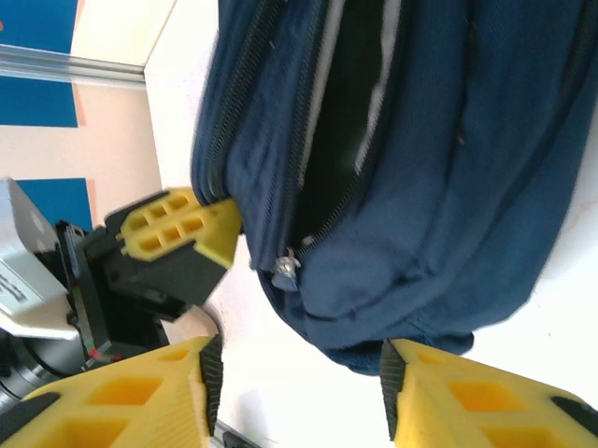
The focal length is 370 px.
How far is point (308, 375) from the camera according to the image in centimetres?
40.9

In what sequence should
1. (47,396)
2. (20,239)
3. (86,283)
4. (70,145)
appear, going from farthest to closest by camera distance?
(70,145)
(86,283)
(20,239)
(47,396)

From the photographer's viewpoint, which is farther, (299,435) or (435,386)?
(299,435)

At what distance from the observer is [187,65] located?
0.590 metres

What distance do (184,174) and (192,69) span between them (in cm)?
17.7

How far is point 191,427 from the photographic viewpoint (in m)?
0.074

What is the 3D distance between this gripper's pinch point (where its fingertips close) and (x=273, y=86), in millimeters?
98

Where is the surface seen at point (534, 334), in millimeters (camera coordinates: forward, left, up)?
(217, -142, -66)

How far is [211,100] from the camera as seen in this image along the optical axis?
145mm

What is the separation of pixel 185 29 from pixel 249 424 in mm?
622

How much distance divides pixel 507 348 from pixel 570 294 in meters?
0.053

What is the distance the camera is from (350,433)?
1.190 ft

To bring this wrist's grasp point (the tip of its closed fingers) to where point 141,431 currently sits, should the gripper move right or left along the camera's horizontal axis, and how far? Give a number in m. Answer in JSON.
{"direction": "left", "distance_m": 0.025}

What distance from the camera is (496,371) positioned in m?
0.072

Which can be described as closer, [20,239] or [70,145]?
[20,239]

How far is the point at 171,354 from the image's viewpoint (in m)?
0.081

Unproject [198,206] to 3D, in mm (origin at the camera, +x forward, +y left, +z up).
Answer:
(209, 56, 10)

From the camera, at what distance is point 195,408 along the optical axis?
0.251ft

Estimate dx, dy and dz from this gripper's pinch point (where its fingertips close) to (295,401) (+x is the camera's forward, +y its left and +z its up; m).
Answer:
(0.344, 0.003, -0.179)

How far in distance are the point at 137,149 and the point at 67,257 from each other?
2.219ft

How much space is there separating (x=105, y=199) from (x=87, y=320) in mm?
661

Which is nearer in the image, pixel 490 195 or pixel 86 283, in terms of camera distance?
pixel 490 195

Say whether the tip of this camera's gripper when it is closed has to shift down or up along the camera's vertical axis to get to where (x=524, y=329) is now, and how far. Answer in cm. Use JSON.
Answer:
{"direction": "down", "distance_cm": 3.1}

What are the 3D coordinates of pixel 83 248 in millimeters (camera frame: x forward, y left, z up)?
(201, 118, -14)

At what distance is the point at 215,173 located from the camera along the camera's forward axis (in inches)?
6.48

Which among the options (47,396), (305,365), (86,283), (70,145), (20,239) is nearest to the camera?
(47,396)

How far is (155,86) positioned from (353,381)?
668mm
